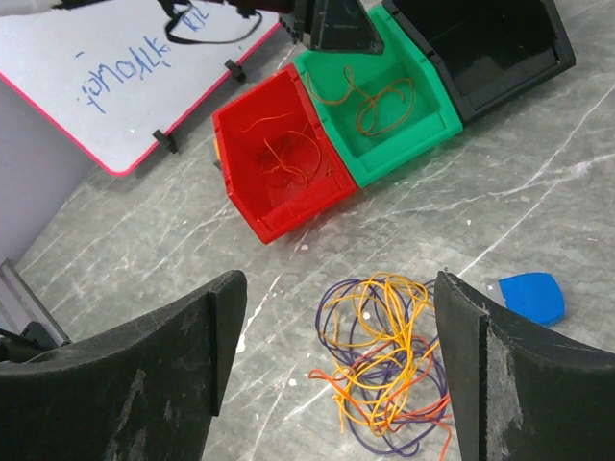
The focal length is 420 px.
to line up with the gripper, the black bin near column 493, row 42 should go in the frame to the left.
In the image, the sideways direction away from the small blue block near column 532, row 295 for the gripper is left.
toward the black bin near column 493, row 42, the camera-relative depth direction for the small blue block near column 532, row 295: farther
